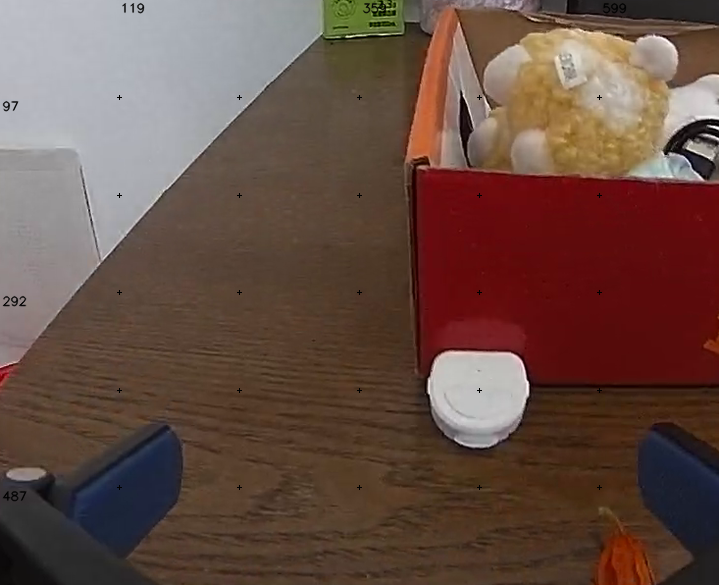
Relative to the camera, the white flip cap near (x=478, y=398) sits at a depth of 20.2 cm.
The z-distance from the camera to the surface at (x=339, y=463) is 20.1 cm.
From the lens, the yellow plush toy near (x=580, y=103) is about 21.2 cm away.
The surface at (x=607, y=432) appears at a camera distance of 20.1 cm.
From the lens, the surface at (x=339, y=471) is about 19.8 cm away.
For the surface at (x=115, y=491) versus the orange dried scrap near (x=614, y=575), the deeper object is the orange dried scrap near (x=614, y=575).
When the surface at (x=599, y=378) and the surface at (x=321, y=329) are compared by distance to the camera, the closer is the surface at (x=599, y=378).
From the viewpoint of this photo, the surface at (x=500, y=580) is 16.4 cm away.
